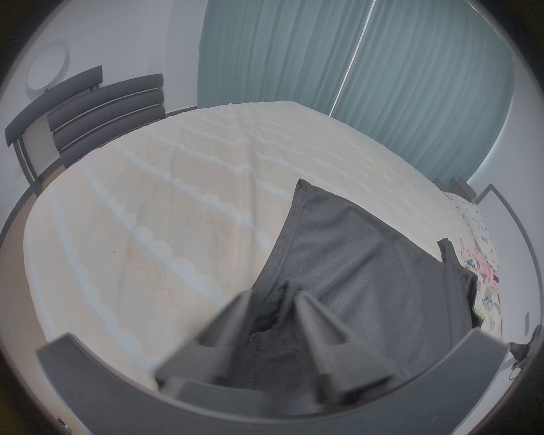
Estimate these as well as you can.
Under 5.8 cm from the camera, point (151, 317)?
No.
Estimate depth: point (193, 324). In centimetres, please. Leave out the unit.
9
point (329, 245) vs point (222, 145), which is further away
point (222, 145)
